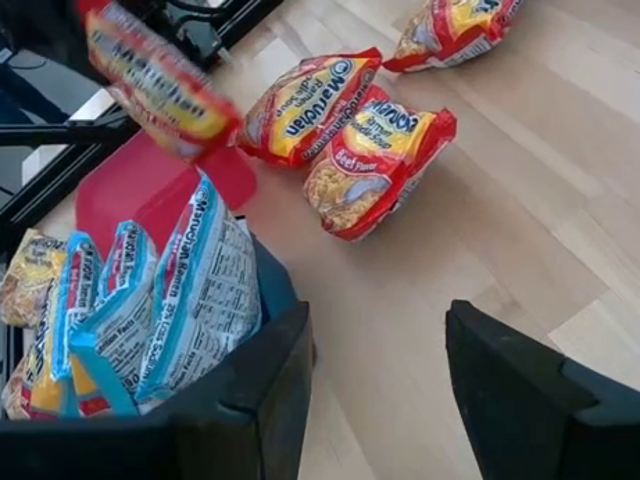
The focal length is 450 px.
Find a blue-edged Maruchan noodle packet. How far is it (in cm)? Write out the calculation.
Position in the image: (110, 335)
Endpoints: (89, 315), (150, 326)
Size in the image = √((150 − 89)² + (326 − 315)²) = 62 px
Actual size ≈ 3.4 cm
Distance from the camera = focal length × actual size ÷ size in the image = 450 × 3.4 ÷ 62 = 24.7 cm
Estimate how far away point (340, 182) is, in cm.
34.3
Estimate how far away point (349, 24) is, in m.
0.50
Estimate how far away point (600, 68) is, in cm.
33.5
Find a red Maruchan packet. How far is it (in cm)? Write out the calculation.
Position in the image: (304, 110)
Endpoints: (258, 157), (358, 53)
Size in the image = √((358 − 258)² + (157 − 53)²) = 144 px
Actual size ≈ 13.0 cm
Distance from the camera = focal length × actual size ÷ size in the image = 450 × 13.0 ÷ 144 = 40.6 cm
